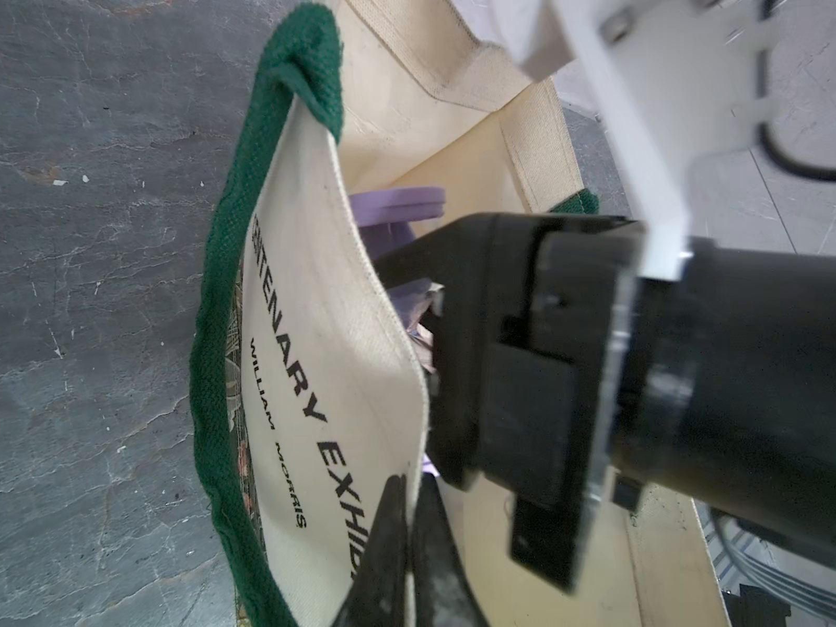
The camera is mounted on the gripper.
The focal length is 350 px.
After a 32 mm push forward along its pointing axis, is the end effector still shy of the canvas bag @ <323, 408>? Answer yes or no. No
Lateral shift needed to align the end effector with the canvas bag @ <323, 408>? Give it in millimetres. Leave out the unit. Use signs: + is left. +26
